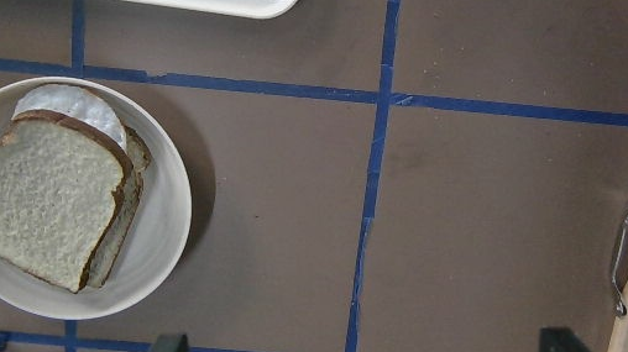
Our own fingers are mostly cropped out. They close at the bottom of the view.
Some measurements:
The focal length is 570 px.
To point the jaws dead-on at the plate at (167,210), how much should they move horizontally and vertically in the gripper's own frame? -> 135 mm to the left and 36 mm down
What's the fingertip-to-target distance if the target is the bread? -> roughly 347 mm
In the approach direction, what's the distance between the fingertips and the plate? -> roughly 305 mm
